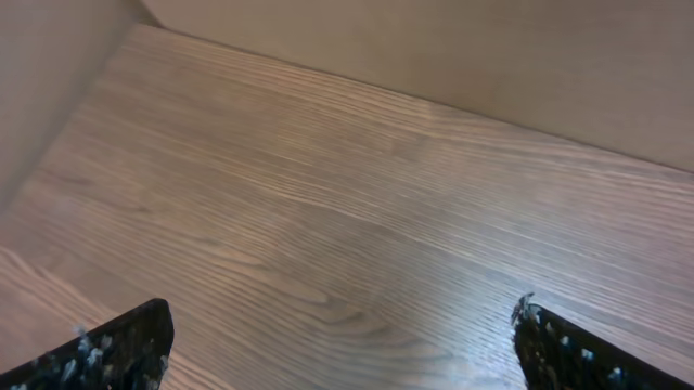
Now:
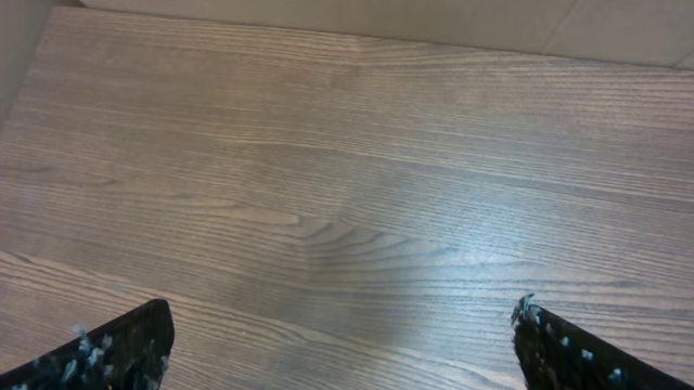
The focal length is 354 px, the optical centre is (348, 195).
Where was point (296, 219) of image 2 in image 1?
[324, 298]
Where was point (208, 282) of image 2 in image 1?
[212, 347]
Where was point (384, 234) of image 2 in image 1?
[421, 341]
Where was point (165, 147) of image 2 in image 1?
[203, 184]
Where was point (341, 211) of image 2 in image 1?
[376, 301]
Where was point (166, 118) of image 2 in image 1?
[211, 153]
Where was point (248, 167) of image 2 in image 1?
[284, 225]
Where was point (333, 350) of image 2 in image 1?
out of view
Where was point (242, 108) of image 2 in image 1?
[290, 158]
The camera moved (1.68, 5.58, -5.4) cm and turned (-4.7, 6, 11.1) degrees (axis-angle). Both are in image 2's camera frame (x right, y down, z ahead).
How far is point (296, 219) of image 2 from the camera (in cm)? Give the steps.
Same point in image 1: (324, 298)
Lens distortion: small
Corrected for the turn = (324, 298) rotated by (4.7, -6, -11.1) degrees = (305, 274)
Shift in y = 274 - 219 = 55 px
Pixels from centre = 274 - 195 = 79 px
Depth = (focal length × move down - pixels from centre × move ahead) / shift = (354 × 5.58 - 79 × (-5.4)) / 55 = (1975.32 - (-426.6)) / 55 = 2401.92 / 55 = 43.7 cm
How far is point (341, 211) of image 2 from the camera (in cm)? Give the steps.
Same point in image 1: (376, 301)
Lens distortion: small
Corrected for the turn = (376, 301) rotated by (4.7, -6, -11.1) degrees = (355, 266)
Shift in y = 266 - 211 = 55 px
Pixels from centre = 266 - 195 = 71 px
Depth = (focal length × move down - pixels from centre × move ahead) / shift = (354 × 5.58 - 71 × (-5.4)) / 55 = (1975.32 - (-383.4)) / 55 = 2358.72 / 55 = 42.9 cm
